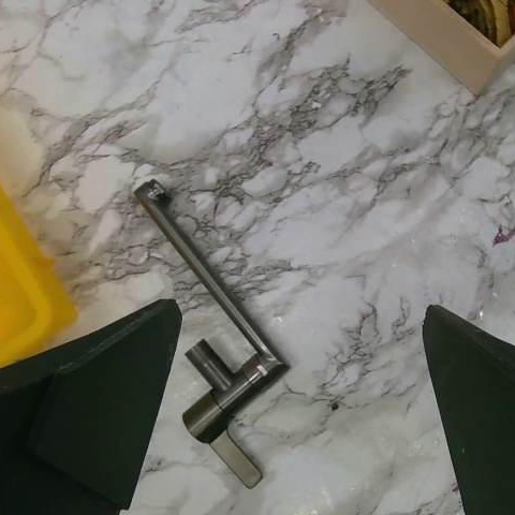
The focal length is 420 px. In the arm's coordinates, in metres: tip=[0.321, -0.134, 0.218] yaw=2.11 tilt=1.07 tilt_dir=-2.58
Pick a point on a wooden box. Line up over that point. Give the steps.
Wooden box: pixel (464, 50)
Going straight down, the gripper lands at: (315, 333)
Offset right in the image ≈ 0.123 m
Offset up in the image ≈ 0.226 m
Image right, in the arm's axes = (cos(yaw), sin(yaw)) = (cos(2.11), sin(2.11)) = (-0.513, 0.858)
Image up, in the arm's axes = (-sin(yaw), cos(yaw)) = (-0.858, -0.513)
Move = offset right × image right + offset up × image up = 0.123 × (-0.513, 0.858) + 0.226 × (-0.858, -0.513) = (-0.257, -0.010) m
Goal = tip + move = (0.321, -0.134) + (-0.257, -0.010) = (0.064, -0.144) m
Length of the move = √((-0.257)² + (-0.010)²) = 0.257 m
Lined up before the move (within 0.02 m)? 0.257 ≥ 0.02, so no
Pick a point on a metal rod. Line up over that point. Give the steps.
Metal rod: pixel (153, 197)
Going straight down, the gripper lands at: (315, 333)
Offset right in the image ≈ -0.132 m
Offset up in the image ≈ 0.108 m
Image right, in the arm's axes = (cos(yaw), sin(yaw)) = (cos(2.11), sin(2.11)) = (-0.513, 0.858)
Image up, in the arm's axes = (-sin(yaw), cos(yaw)) = (-0.858, -0.513)
Move = offset right × image right + offset up × image up = -0.132 × (-0.513, 0.858) + 0.108 × (-0.858, -0.513) = (-0.025, -0.169) m
Goal = tip + move = (0.321, -0.134) + (-0.025, -0.169) = (0.296, -0.303) m
Length of the move = √((-0.025)² + (-0.169)²) = 0.171 m
Lined up before the move (within 0.02 m)? 0.171 ≥ 0.02, so no
